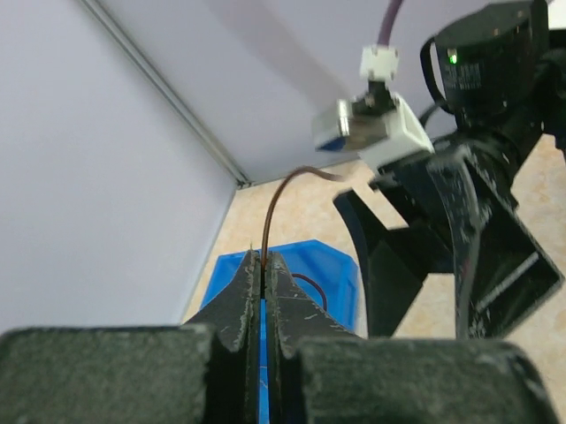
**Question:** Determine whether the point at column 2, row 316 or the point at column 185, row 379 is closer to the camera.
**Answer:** the point at column 185, row 379

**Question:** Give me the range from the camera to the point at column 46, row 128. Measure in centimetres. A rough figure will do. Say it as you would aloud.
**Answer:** sixty-seven centimetres

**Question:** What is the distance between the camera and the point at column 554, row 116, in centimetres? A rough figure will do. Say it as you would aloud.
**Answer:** thirty centimetres

